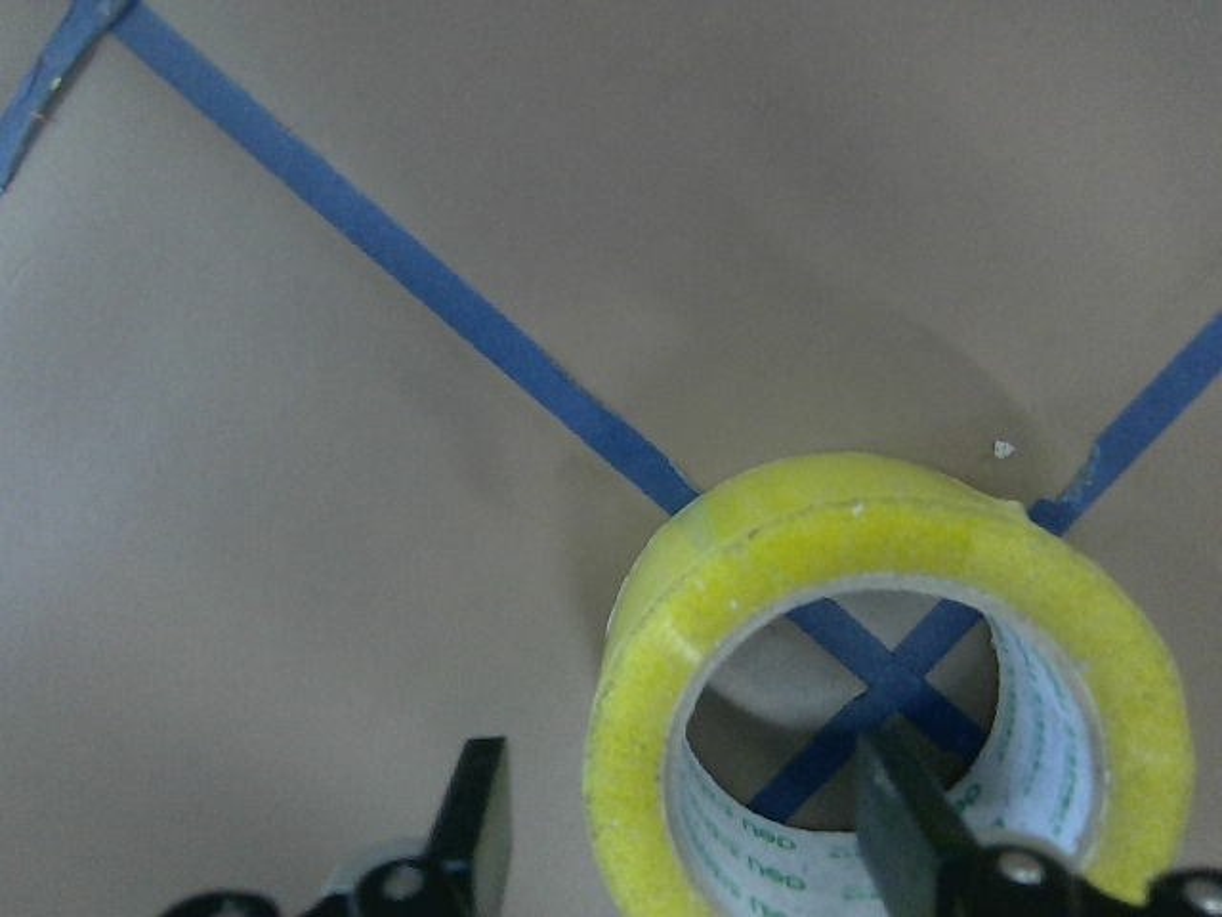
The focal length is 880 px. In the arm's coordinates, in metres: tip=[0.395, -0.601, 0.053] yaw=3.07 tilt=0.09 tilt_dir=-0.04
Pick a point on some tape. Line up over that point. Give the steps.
Tape: pixel (1083, 768)
Going straight down, the gripper lands at: (682, 771)
Gap right in the image ≈ 0.075 m
Gap up in the image ≈ -0.002 m
Image right, in the arm's axes = (cos(yaw), sin(yaw)) = (cos(3.07), sin(3.07)) = (-0.997, 0.072)
Image up, in the arm's axes = (-sin(yaw), cos(yaw)) = (-0.072, -0.997)
Move = gap right × image right + gap up × image up = 0.075 × (-0.997, 0.072) + (-0.002) × (-0.072, -0.997) = (-0.075, 0.007) m
New position = tip + move = (0.395, -0.601) + (-0.075, 0.007) = (0.320, -0.594) m
Length of the move = √((-0.075)² + 0.007²) = 0.075 m
Lined up before the move (within 0.02 m)? 0.075 ≥ 0.02, so no
